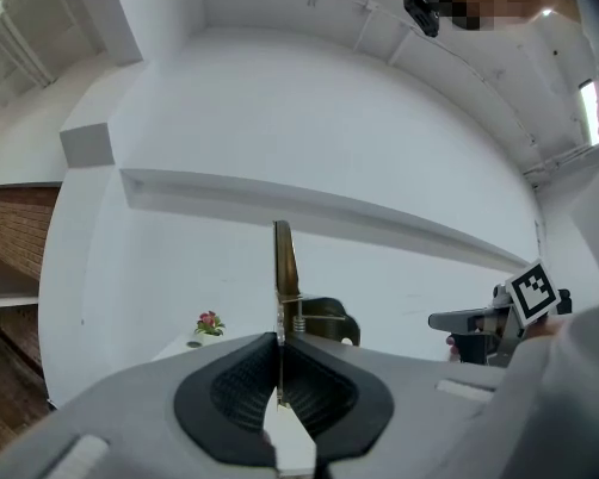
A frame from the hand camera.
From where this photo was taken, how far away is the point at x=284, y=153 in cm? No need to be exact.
That's 80 centimetres.
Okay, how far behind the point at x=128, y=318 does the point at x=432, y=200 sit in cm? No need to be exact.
37 centimetres more distance.
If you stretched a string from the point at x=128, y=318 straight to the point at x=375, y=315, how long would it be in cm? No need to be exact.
Somewhere around 131 centimetres.
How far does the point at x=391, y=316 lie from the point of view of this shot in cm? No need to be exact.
Its depth is about 95 centimetres.
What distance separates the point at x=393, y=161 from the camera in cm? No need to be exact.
Close to 96 centimetres.
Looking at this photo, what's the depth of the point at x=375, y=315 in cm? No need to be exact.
93 centimetres.
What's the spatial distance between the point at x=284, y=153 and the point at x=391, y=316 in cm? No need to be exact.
That's roughly 106 centimetres.
